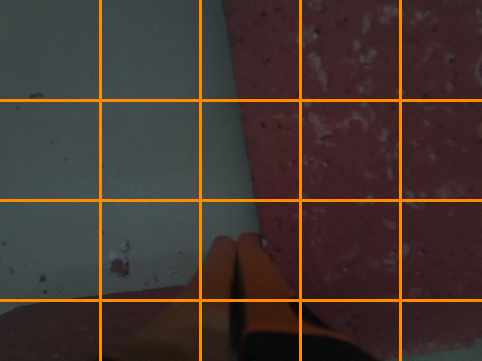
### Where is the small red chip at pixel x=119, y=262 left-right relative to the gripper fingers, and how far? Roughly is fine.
left 5cm

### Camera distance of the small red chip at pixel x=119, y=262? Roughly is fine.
16cm

